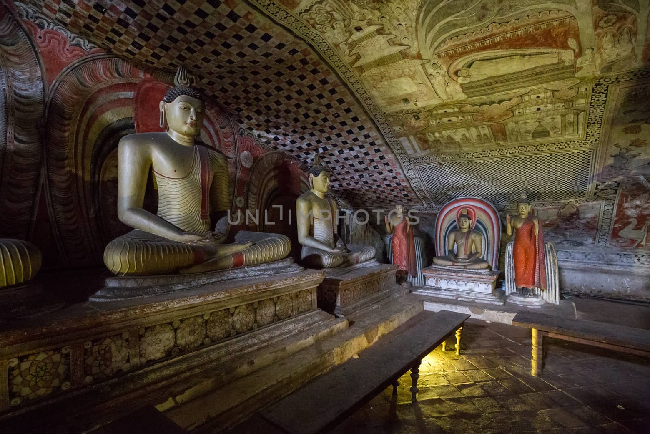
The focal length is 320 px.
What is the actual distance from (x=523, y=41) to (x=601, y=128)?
158cm

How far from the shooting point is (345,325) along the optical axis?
2.86 metres

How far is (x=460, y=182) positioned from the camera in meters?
5.26

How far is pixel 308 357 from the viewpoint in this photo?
2259 millimetres

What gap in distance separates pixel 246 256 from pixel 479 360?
2521mm

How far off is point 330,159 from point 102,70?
10.3ft

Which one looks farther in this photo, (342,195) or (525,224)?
(342,195)

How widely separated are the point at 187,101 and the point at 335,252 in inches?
84.7

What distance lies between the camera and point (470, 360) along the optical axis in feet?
10.7

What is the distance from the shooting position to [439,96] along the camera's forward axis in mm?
3874

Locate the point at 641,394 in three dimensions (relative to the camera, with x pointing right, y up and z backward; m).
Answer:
(2.49, -1.40, -2.59)

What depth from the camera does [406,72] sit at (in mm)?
3621

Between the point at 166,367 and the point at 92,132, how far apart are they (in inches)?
95.1

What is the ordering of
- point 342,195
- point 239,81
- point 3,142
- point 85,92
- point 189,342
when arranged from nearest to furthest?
point 189,342
point 3,142
point 85,92
point 239,81
point 342,195

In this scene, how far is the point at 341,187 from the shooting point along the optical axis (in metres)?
5.92

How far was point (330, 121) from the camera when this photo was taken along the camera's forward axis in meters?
4.44

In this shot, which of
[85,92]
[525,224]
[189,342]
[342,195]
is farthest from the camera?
[342,195]

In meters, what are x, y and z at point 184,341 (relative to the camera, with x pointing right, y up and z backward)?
(-0.84, -0.74, -1.93)

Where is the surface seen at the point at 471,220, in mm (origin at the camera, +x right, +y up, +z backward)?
(2413, -65, -5364)

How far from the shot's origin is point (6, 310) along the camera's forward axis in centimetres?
154

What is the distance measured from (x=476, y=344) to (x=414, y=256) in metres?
2.45

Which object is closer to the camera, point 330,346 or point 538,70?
point 330,346

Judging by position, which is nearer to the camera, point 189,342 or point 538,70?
point 189,342
